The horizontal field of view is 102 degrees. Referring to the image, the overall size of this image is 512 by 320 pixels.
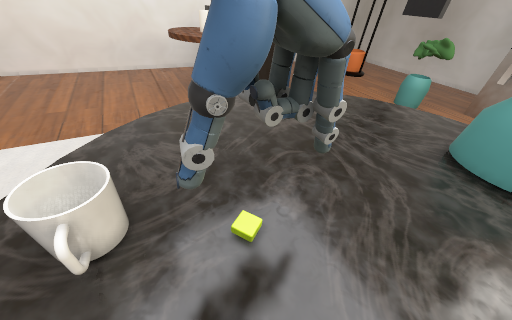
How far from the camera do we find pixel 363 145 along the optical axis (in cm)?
60.8

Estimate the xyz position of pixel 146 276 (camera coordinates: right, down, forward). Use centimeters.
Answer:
(-15.0, 15.9, 28.6)

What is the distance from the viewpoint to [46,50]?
2.097 m

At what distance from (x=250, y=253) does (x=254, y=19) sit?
30.3 cm

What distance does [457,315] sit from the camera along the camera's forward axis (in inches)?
10.95

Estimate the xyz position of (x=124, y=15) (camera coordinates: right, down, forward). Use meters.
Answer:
(-1.400, -1.539, 2.228)

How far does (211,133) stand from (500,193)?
0.684 m

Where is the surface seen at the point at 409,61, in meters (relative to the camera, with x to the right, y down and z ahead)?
(2.504, -1.607, 3.413)

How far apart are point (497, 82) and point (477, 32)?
136.1 centimetres

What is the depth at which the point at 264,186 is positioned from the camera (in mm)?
442

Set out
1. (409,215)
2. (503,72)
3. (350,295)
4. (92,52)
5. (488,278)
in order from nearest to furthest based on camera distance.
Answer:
(350,295) < (488,278) < (409,215) < (503,72) < (92,52)

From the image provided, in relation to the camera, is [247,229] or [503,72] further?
[503,72]

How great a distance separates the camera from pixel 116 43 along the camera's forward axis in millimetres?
2325

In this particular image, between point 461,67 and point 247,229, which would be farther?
point 461,67

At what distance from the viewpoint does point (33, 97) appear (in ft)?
5.724

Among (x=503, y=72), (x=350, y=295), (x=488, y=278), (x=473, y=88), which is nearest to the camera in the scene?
(x=350, y=295)

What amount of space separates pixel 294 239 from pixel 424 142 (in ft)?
1.906

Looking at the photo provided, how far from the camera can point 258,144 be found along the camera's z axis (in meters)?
0.569

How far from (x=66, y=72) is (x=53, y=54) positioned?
18.2cm

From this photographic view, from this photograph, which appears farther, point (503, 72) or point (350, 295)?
point (503, 72)

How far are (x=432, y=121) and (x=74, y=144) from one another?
5.972 ft

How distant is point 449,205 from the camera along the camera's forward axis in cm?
44.0

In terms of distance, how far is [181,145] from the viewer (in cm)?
19.4
